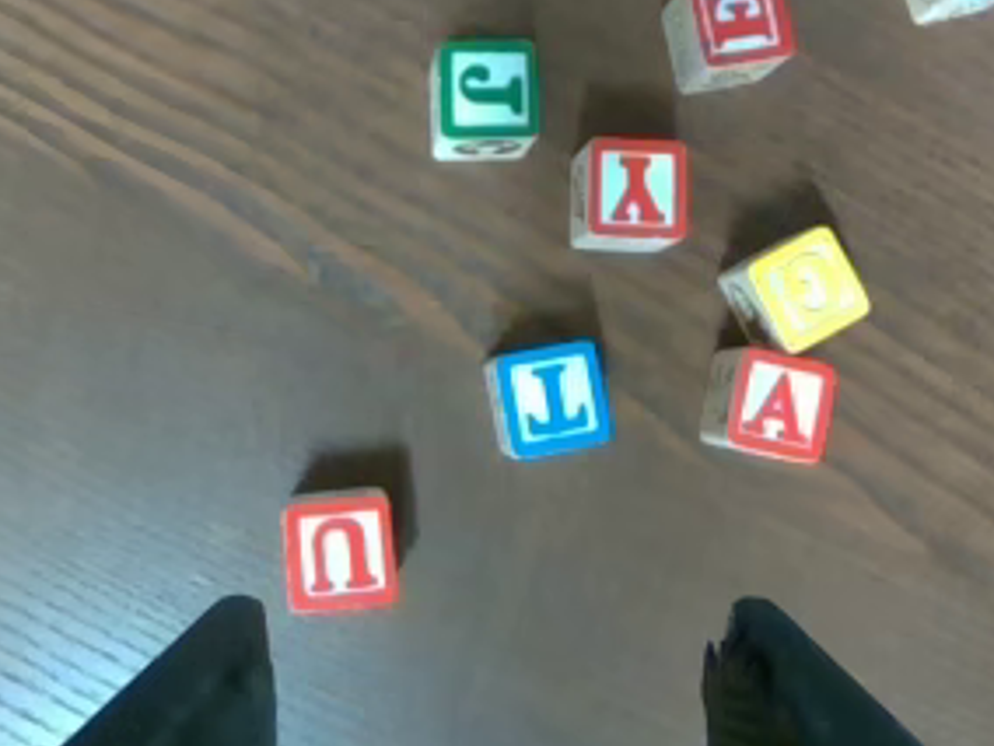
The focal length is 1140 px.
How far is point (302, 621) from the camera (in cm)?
34.7
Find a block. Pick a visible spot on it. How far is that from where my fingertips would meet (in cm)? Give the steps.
Where the fingertips would meet: pixel (473, 663), depth ≈ 9.5 cm
Block: pixel (771, 401), depth ≈ 34.0 cm
Forward = object depth - fingertip depth = 34.0 - 9.5 = 24.5 cm
Right of the fingertips ≈ 8.7 cm
Down from the fingertips ≈ 0.8 cm
Distance = sqrt(forward^2 + right^2 + down^2) = sqrt(24.5^2 + 8.7^2 + 0.8^2) = 26.0 cm
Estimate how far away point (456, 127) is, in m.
0.340
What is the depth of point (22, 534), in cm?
34.0
